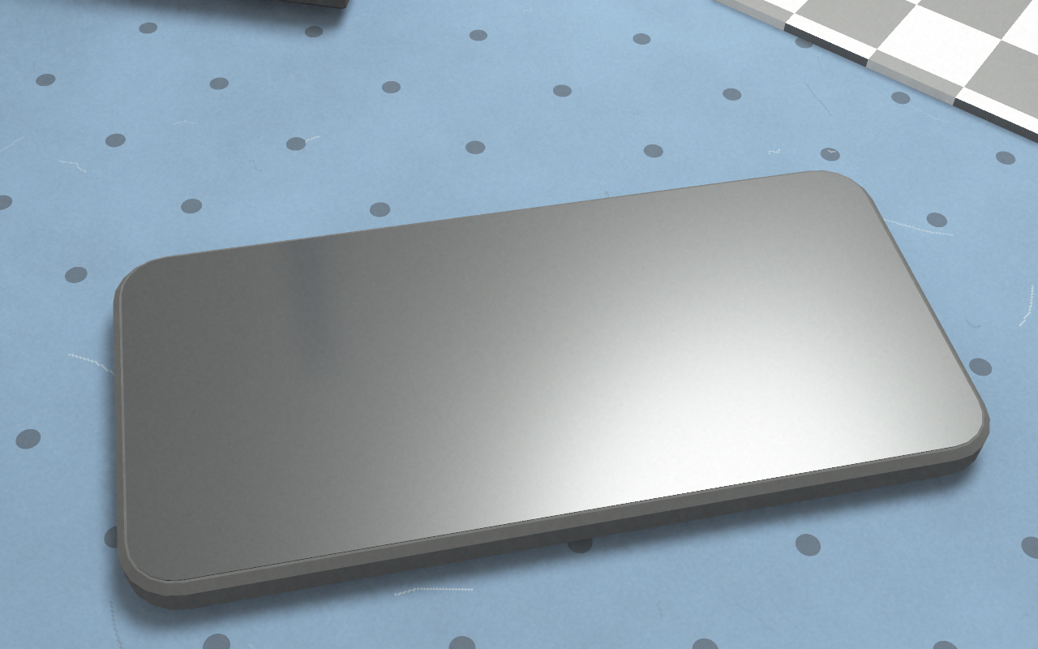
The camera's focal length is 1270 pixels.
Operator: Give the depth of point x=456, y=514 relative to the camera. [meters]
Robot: 0.221m
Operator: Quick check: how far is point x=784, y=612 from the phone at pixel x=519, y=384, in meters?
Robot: 0.063m
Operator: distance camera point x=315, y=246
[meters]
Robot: 0.260m
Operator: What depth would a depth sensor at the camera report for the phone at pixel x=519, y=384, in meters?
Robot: 0.239m
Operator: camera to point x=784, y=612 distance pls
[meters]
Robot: 0.220m
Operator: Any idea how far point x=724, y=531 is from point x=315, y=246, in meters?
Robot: 0.100m
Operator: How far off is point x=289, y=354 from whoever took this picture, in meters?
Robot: 0.242m
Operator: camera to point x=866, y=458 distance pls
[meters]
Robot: 0.231m
